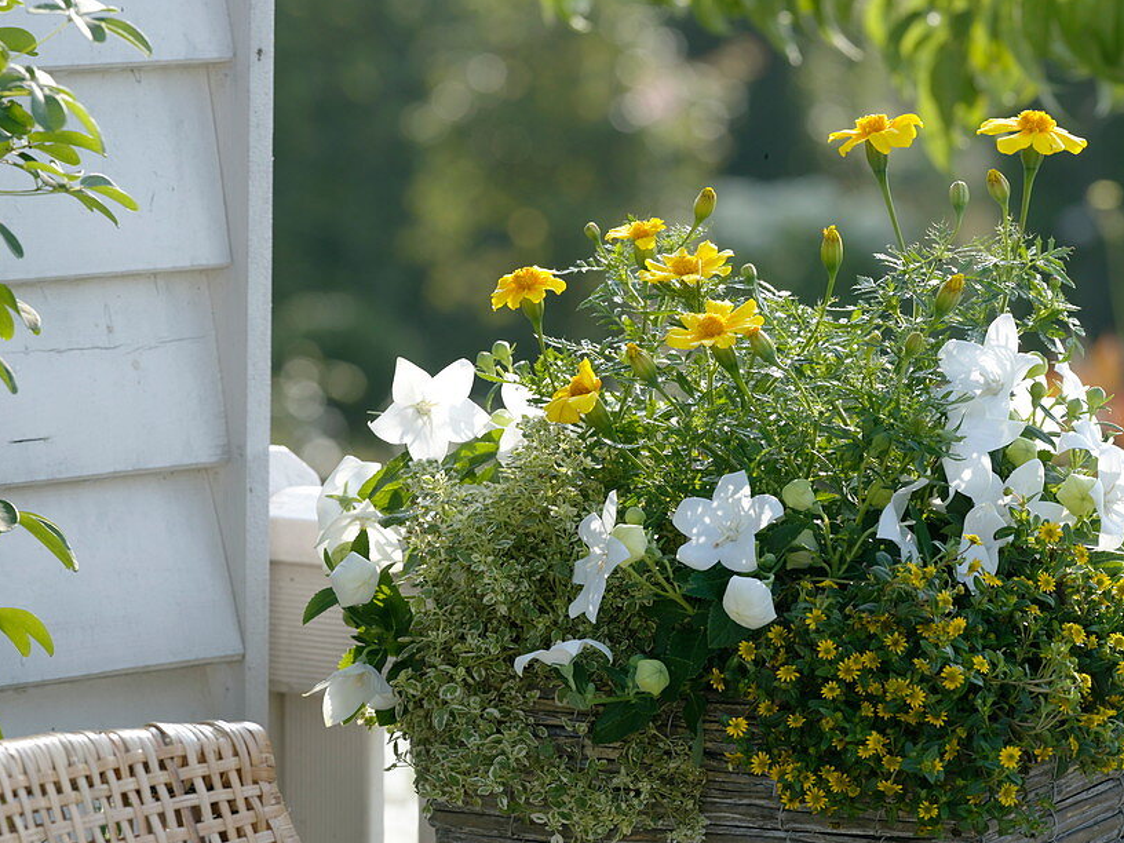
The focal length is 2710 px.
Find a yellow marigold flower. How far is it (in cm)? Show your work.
Pixel: (1031, 134)
Edges: (978, 127), (1087, 142)
Span in the image = sqrt((1087 - 978)**2 + (142 - 127)**2) = 110 px
Physical span ~ 6.3 cm
Depth = focal length * physical span / span in the image = 2710 * 6.3 / 110 = 155.2 cm
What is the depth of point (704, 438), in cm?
158.4
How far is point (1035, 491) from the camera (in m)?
1.537
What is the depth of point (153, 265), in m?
1.847
